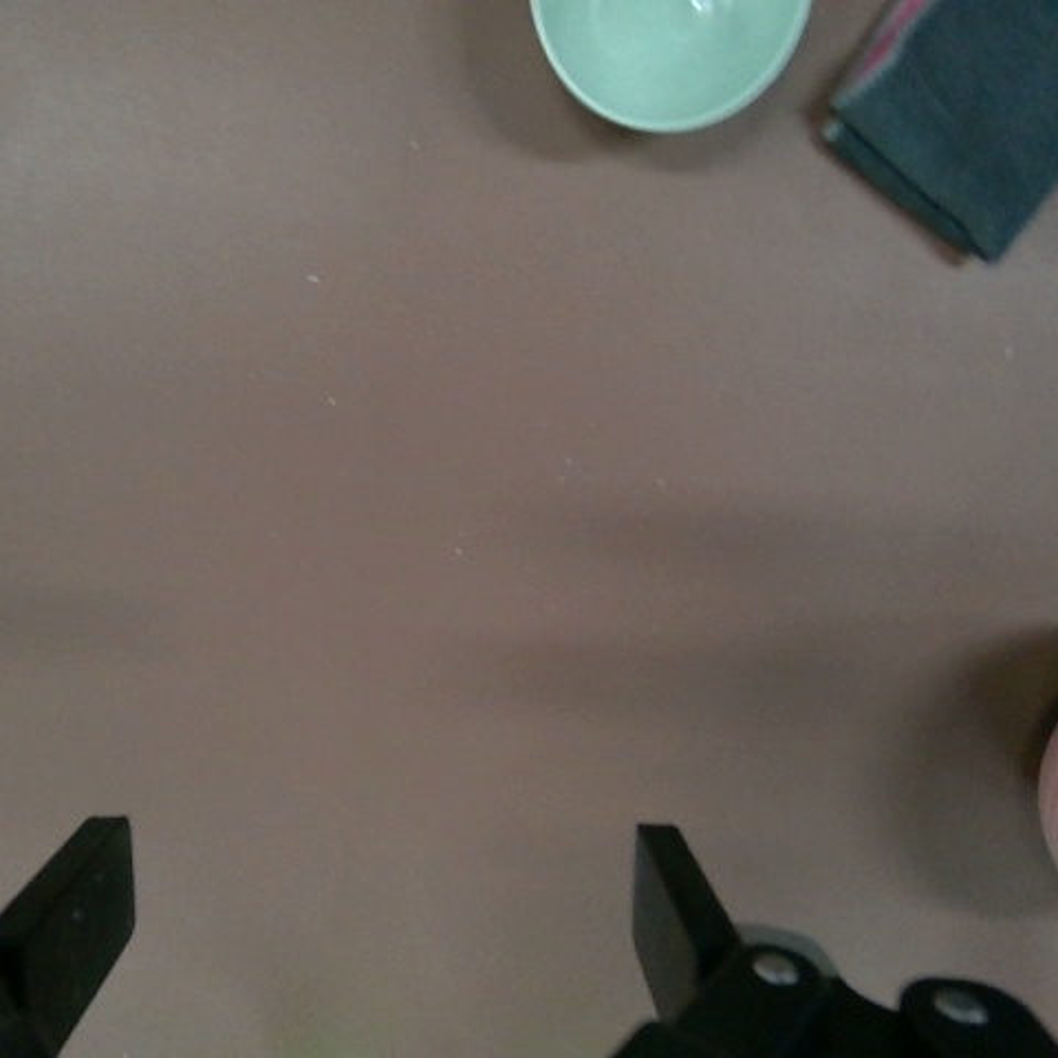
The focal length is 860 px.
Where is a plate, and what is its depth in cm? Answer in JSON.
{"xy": [649, 65], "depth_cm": 40.8}
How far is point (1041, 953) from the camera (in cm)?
55.2
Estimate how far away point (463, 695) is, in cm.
50.2
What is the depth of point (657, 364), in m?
0.455
